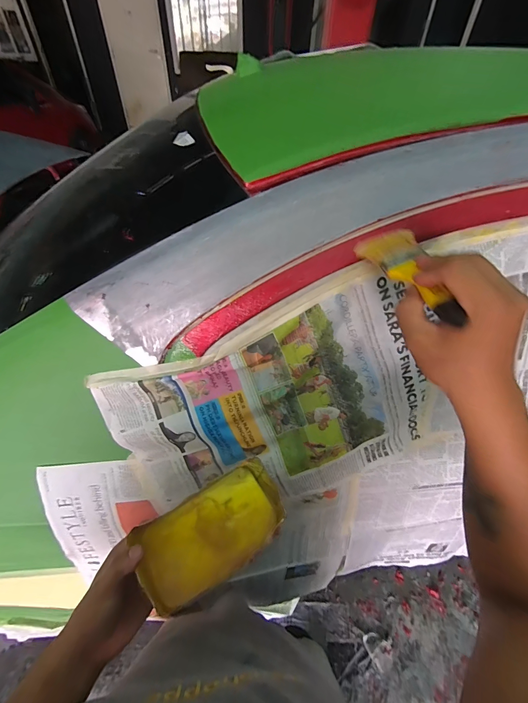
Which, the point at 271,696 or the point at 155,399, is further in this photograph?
the point at 155,399

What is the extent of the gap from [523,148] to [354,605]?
1530 millimetres

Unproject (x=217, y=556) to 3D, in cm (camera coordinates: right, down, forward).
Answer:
(-6.1, 26.8, 40.3)

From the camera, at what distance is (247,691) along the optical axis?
0.866ft

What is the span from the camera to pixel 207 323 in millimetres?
400

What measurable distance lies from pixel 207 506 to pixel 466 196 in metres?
0.525

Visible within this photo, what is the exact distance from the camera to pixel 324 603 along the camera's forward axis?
1229mm

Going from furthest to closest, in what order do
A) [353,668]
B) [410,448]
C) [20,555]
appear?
[353,668]
[20,555]
[410,448]

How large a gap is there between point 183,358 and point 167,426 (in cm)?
10.0

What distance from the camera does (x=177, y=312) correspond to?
394mm

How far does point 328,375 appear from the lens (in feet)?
1.452

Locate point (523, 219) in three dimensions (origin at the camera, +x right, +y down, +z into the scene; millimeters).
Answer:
(328, -167, 389)

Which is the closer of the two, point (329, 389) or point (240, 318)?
point (240, 318)

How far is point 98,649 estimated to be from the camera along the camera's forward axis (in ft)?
1.097

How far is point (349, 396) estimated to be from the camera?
44.1cm

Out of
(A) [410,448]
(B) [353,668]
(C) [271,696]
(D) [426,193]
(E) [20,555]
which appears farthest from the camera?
(B) [353,668]

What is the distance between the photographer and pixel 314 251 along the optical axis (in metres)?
0.377

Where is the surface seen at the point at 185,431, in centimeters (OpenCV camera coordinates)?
(-11.1, 11.4, 43.8)

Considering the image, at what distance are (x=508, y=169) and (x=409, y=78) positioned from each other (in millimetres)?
659

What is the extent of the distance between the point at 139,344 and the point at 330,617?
138.4cm

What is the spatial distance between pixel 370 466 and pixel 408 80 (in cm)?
97.0

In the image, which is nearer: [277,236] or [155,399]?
[277,236]

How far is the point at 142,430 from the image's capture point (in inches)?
16.90
